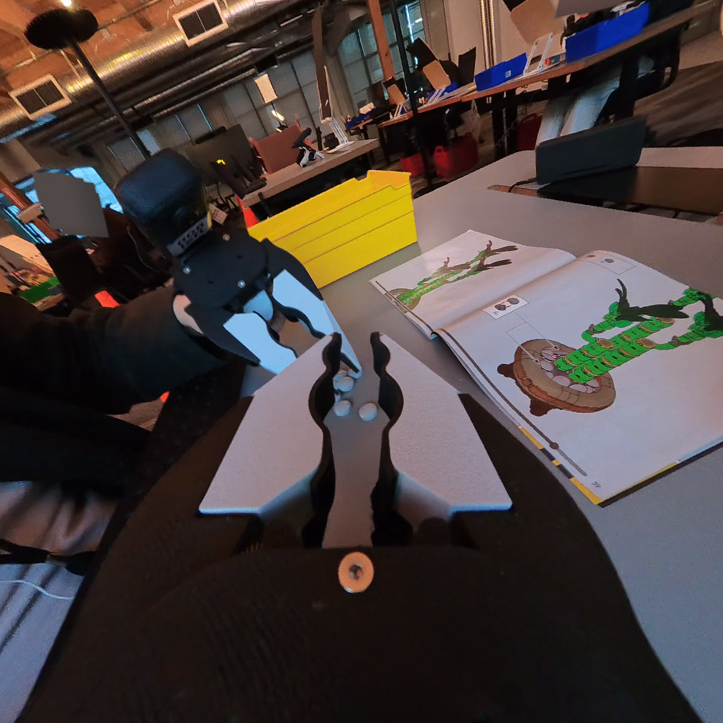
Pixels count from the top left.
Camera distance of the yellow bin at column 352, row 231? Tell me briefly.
Close to 46.8 centimeters.
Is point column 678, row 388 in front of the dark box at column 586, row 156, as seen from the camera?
yes
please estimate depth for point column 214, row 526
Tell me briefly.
Close to 6.1 centimeters.
